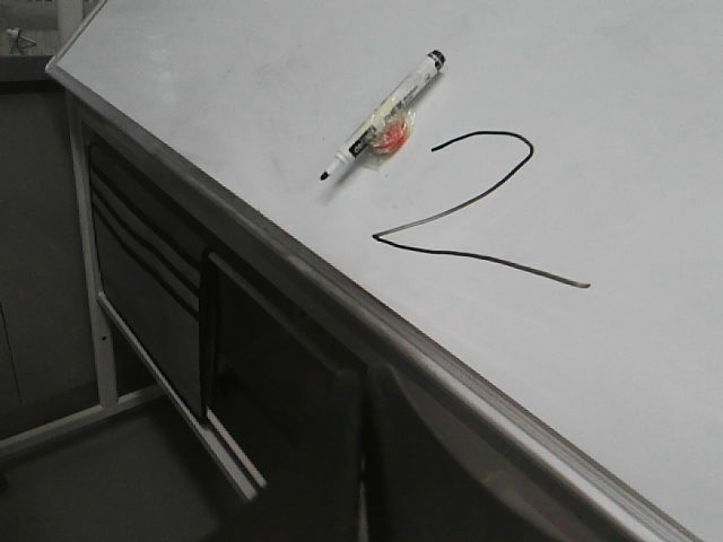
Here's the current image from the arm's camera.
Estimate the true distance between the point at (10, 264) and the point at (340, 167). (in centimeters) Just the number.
86.5

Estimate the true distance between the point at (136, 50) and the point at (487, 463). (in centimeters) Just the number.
66.5

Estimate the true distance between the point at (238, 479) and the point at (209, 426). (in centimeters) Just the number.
10.5

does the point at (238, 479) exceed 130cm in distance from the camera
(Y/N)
N.

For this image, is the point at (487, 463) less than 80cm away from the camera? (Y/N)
Y.

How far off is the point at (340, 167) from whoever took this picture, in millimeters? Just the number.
457

